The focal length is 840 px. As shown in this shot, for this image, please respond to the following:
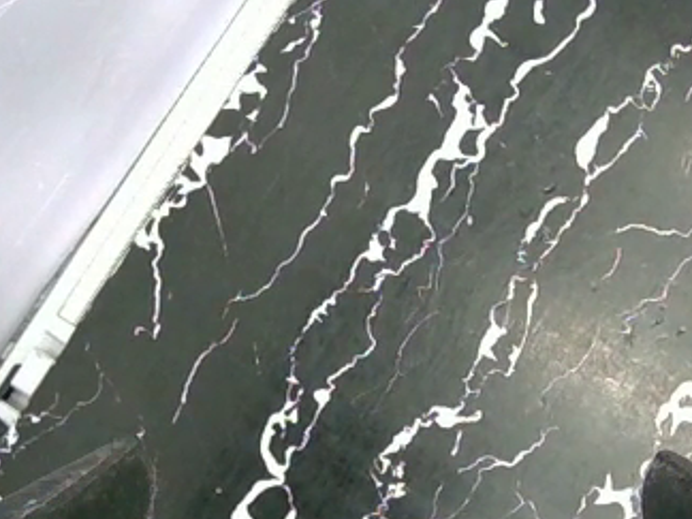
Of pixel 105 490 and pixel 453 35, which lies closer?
pixel 105 490

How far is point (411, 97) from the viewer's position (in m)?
0.389

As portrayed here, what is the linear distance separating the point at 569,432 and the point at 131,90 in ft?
0.806

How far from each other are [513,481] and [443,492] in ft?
0.104

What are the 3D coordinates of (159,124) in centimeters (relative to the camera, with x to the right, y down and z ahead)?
(-8.4, -6.0, 39.7)

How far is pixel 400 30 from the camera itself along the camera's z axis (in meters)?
0.394

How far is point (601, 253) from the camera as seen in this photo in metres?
0.373

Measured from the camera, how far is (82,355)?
38.2 centimetres

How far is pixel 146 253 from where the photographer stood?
387 millimetres

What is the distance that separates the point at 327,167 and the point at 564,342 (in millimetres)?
132

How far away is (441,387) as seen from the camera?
0.369 m

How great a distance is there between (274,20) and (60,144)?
11.1 cm

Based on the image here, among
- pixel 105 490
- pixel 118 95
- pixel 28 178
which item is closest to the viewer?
pixel 105 490

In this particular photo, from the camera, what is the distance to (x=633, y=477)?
0.357 metres

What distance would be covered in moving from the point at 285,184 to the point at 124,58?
84 mm

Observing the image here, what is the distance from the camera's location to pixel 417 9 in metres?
0.394

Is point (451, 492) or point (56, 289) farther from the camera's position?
point (56, 289)

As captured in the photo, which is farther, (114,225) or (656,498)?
(114,225)

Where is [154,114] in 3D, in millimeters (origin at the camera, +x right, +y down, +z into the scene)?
(-86, -65, 397)

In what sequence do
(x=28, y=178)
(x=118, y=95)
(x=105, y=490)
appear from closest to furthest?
1. (x=105, y=490)
2. (x=28, y=178)
3. (x=118, y=95)

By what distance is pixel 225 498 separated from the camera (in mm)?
368

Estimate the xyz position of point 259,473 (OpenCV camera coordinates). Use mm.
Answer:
(-38, 95, 369)

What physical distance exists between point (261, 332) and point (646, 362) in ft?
0.566
